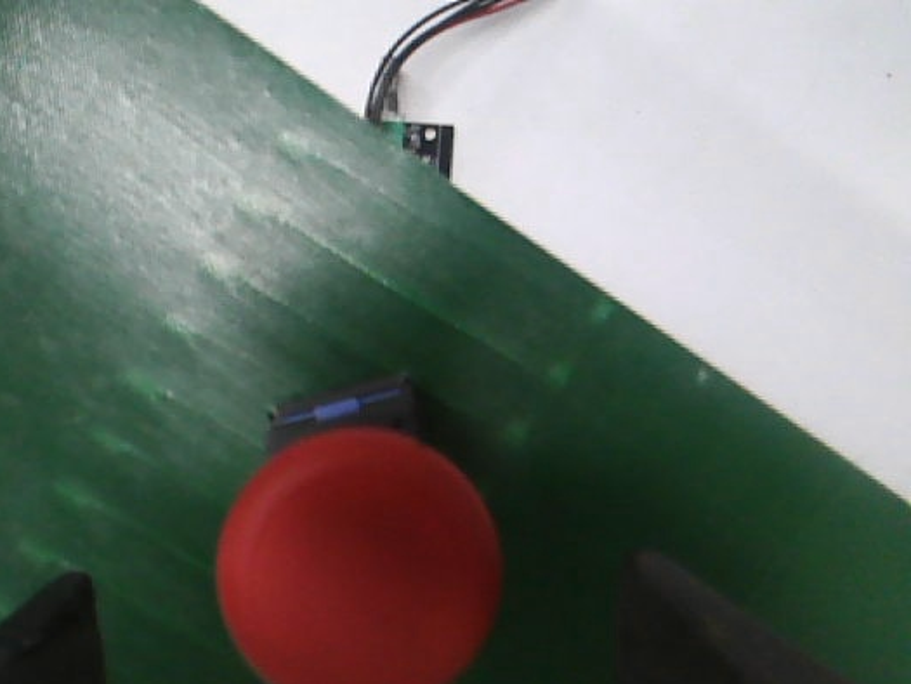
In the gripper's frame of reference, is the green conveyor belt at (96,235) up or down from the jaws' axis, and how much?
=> up by 1.5 inches
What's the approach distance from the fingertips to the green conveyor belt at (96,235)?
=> ~3.3 inches
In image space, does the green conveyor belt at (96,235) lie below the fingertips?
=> no
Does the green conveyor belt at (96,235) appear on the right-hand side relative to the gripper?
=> no
